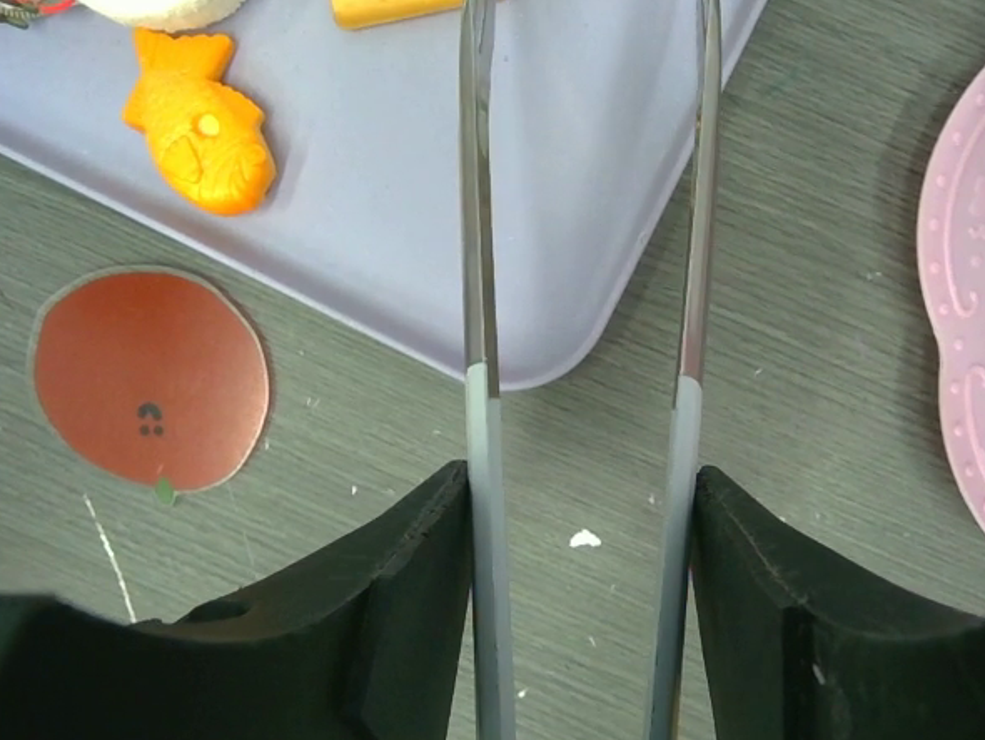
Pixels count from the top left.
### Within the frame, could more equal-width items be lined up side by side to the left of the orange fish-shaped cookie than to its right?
no

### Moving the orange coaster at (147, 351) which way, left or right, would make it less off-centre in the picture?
right

